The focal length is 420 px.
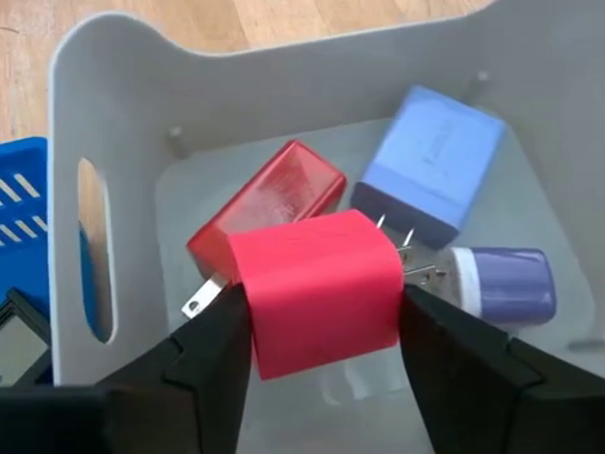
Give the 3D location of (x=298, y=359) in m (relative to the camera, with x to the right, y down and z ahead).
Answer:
(-0.001, 0.032, 0.102)

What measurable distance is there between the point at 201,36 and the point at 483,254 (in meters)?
0.189

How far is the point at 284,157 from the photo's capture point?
0.151 m

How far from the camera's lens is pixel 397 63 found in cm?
18.4

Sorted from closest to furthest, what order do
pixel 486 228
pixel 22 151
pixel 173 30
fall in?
pixel 22 151
pixel 486 228
pixel 173 30

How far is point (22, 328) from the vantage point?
0.521ft

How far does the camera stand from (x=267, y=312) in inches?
3.75

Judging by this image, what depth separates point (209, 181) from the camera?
7.76 inches

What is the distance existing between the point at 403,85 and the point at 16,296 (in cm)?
19.0

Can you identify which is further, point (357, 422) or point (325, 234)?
point (357, 422)

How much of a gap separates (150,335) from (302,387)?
0.205ft

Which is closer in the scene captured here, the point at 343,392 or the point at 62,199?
the point at 62,199

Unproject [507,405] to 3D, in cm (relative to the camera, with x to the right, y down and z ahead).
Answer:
(3.0, 2.6, 6.2)

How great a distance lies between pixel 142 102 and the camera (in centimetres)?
15.9

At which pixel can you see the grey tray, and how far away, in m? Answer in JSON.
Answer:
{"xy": [114, 74], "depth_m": 0.142}

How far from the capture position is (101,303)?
6.88 inches

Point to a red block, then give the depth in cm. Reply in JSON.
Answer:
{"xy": [317, 293], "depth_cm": 9.7}

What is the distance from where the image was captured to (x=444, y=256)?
16.3 centimetres

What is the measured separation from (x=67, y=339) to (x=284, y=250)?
0.187 feet
